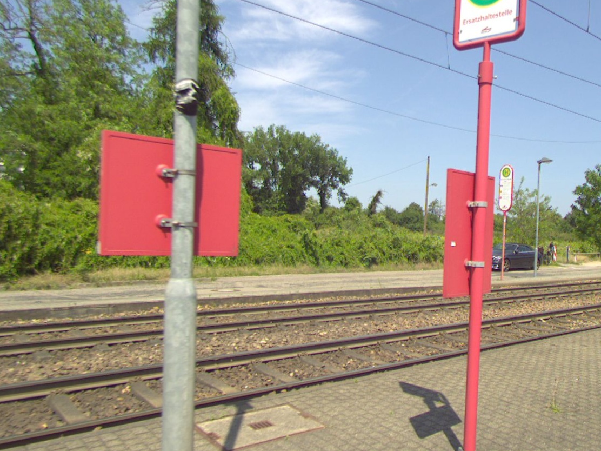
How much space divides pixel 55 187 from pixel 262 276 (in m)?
11.0

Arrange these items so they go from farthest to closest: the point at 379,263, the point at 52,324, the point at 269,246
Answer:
the point at 379,263
the point at 269,246
the point at 52,324

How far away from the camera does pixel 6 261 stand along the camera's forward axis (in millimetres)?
15415

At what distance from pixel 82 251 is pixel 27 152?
431 inches

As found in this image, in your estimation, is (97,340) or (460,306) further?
(460,306)

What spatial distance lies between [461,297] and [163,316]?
26.4 feet

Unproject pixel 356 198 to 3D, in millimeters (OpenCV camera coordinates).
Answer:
(7819, -3503, 73430)

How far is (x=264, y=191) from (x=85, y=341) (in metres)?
67.2

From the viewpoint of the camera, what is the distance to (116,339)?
786 centimetres

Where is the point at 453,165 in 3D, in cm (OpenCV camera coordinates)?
(91, -34, 308)

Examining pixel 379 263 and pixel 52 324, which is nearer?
pixel 52 324

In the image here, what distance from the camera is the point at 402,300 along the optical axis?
42.8 ft

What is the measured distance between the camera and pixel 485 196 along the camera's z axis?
3.32 metres

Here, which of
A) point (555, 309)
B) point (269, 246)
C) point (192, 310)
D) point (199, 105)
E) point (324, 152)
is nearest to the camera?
point (199, 105)

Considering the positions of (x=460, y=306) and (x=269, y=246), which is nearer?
(x=460, y=306)

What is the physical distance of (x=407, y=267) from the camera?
24.4 m

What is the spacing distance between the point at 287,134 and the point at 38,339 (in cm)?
6596

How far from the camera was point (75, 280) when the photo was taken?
16423mm

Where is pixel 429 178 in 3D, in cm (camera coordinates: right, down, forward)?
(1054, -370, 4283)

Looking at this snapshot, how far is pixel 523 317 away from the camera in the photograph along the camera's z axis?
1021 cm

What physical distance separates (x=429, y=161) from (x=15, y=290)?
33554 mm

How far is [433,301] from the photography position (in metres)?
13.1

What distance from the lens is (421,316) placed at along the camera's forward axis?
10.3 meters
